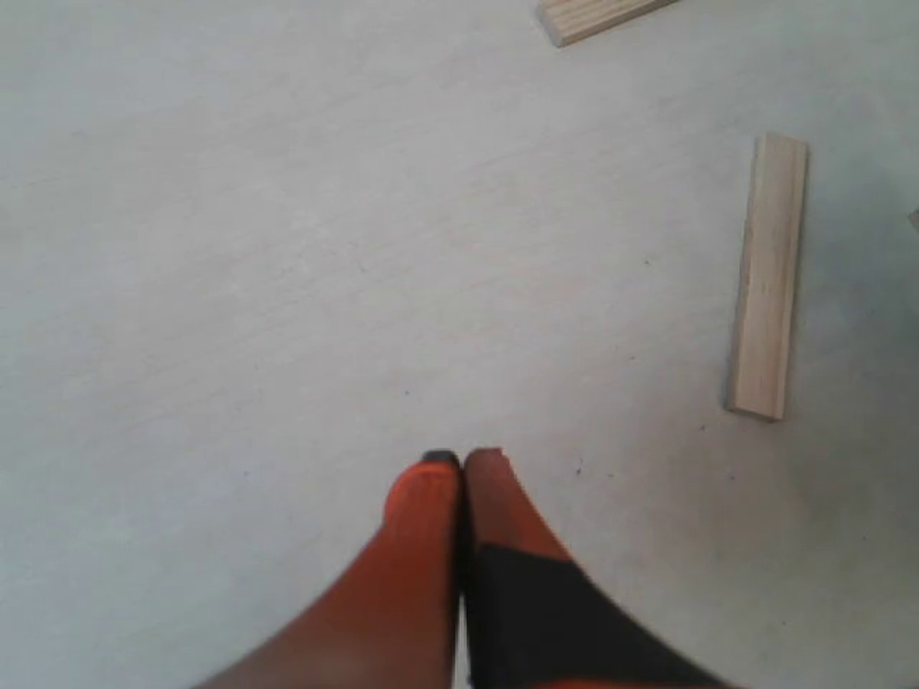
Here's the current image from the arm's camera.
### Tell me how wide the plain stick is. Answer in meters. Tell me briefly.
From the image, the width of the plain stick is estimated at 0.019m.

